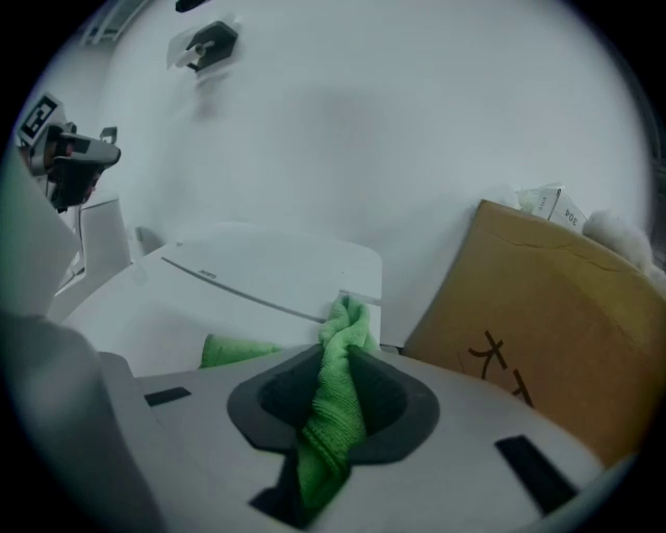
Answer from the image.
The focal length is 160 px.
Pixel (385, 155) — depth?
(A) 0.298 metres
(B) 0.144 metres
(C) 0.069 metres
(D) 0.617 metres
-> A
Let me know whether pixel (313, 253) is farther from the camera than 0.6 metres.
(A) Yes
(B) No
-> B
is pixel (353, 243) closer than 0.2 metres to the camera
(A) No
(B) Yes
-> A
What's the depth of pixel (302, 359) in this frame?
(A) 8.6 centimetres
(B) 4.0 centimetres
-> A
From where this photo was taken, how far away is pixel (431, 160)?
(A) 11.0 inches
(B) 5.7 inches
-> A
